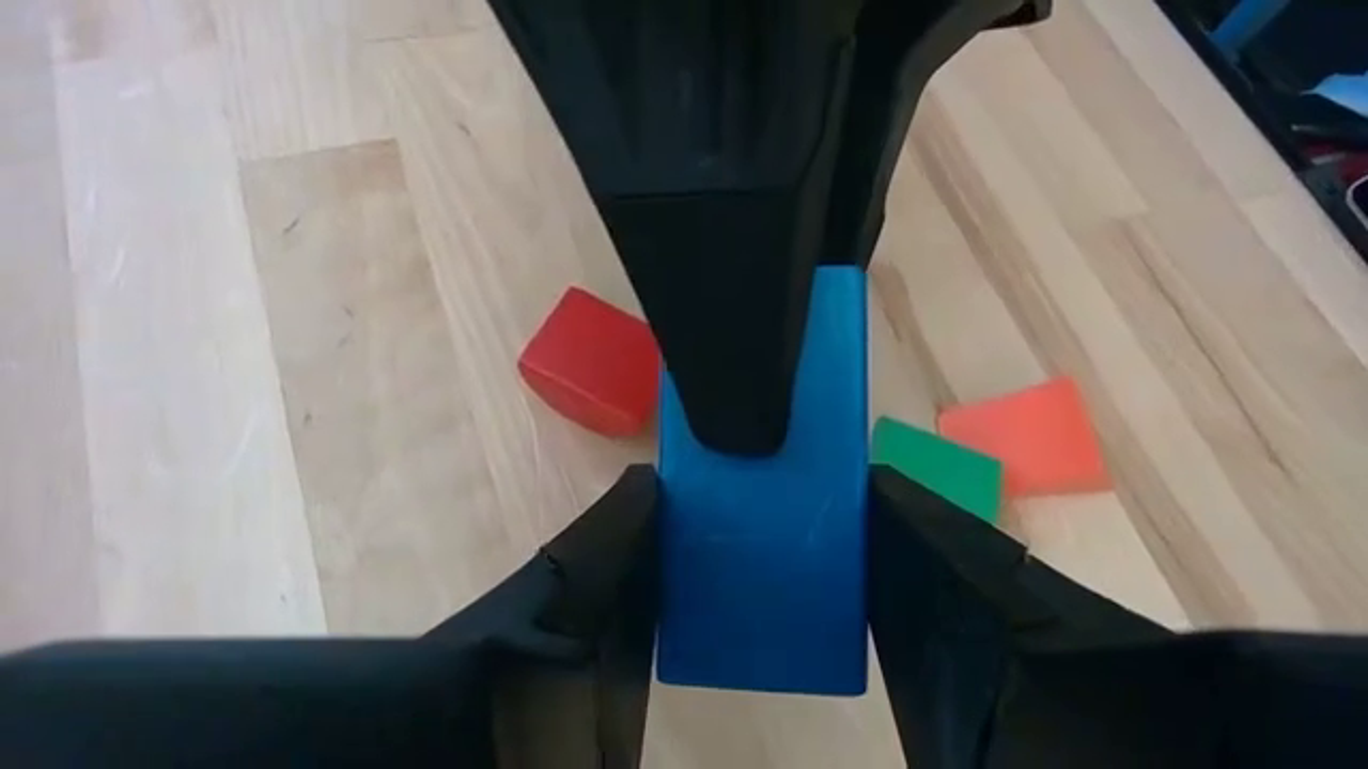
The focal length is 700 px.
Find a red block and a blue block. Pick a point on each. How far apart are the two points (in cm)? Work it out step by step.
Red block: pixel (591, 355), depth ≈ 19.1 cm
Blue block: pixel (762, 532), depth ≈ 9.4 cm
Offset in the image plane ≈ 4.7 cm
Depth offset = 19.1 - 9.4 = 9.7 cm
Distance = √(offset in the image plane² + depth offset²) = √(4.7² + 9.7²) = 10.8 cm
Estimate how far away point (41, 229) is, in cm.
19.7
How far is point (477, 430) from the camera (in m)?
0.20
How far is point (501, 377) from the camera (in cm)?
20.5
